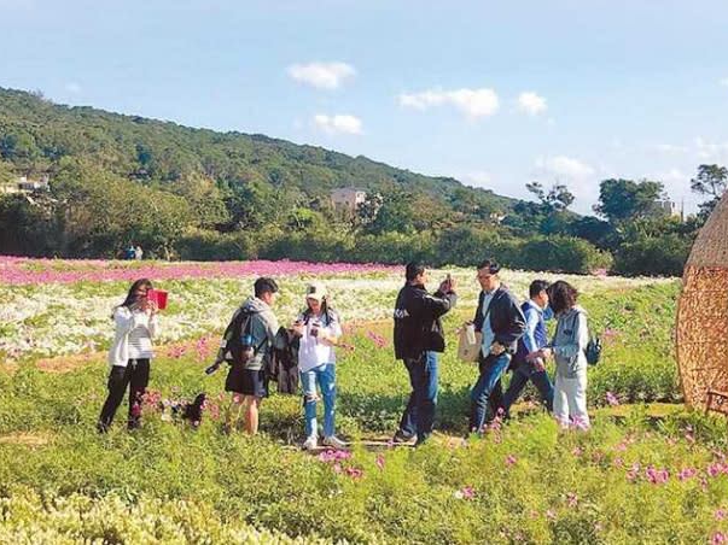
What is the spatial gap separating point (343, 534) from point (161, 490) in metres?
1.44

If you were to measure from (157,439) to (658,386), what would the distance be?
22.4 ft

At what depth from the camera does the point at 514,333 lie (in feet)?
26.6

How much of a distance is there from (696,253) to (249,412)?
5.03 metres

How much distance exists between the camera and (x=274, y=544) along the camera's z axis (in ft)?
16.7

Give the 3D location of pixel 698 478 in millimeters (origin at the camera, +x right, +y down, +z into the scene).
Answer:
(2425, 1493, 6038)

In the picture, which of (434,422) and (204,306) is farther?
(204,306)

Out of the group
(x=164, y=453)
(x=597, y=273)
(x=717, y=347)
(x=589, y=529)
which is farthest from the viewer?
(x=597, y=273)

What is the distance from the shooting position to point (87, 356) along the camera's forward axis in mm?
13564

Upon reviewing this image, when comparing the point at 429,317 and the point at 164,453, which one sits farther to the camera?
the point at 429,317

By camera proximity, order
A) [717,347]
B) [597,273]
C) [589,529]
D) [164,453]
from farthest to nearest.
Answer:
[597,273] → [717,347] → [164,453] → [589,529]

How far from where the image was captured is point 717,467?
6.24 metres

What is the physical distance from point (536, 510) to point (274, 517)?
5.75ft

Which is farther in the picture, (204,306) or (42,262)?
(42,262)

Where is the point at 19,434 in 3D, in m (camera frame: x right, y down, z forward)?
(-3.71, 1.75, 8.85)

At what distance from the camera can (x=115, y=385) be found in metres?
8.15

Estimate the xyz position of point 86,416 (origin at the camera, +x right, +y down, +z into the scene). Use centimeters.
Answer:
(-300, 156, 888)

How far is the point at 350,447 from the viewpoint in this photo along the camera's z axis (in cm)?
830

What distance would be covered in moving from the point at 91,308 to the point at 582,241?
28.6 m

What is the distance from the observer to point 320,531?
18.0 ft

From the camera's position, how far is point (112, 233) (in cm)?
4890

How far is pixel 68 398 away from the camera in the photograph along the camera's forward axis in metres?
9.47

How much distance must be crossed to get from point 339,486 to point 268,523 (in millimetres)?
583
